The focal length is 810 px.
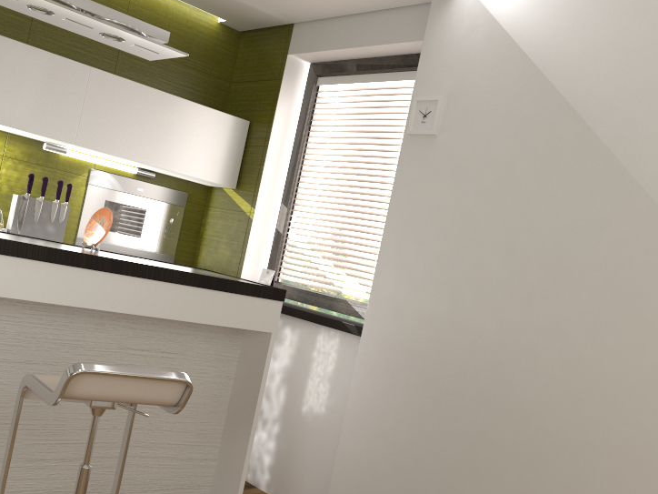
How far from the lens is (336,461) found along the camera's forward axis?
383cm

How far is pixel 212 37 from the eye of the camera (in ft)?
17.1

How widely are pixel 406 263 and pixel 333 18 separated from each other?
1.69 meters

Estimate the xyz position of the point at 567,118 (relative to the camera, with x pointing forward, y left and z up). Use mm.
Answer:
(3205, -950, 510)

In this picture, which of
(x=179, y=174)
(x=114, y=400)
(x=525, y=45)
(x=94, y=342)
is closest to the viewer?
(x=114, y=400)

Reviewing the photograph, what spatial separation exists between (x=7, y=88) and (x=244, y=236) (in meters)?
1.55

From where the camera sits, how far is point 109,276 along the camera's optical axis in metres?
2.99

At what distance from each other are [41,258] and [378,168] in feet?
6.90

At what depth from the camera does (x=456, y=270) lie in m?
3.49

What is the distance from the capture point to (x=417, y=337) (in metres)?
3.59

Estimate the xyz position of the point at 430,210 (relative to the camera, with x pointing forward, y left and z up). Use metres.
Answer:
(3.67, -0.46, 0.17)

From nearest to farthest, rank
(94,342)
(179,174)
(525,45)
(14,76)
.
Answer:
(94,342) → (525,45) → (14,76) → (179,174)

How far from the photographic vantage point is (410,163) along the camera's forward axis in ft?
12.5

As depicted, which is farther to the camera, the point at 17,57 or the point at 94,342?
the point at 17,57

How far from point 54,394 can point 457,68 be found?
2.30 metres

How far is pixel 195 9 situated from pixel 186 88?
49cm

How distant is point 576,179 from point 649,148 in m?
0.30

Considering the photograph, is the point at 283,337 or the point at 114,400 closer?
the point at 114,400

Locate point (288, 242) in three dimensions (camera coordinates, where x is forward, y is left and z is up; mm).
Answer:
(4924, 246, 27)

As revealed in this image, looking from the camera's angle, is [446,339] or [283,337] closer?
[446,339]

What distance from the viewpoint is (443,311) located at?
11.5 ft

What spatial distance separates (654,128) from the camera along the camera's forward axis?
2.92 metres

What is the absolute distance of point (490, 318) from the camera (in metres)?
3.31
